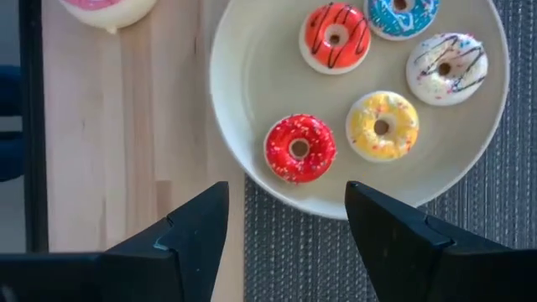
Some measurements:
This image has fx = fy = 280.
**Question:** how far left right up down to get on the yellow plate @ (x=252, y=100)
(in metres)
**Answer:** 0.021 meters to the left and 0.019 meters up to line up with the yellow plate @ (x=252, y=100).

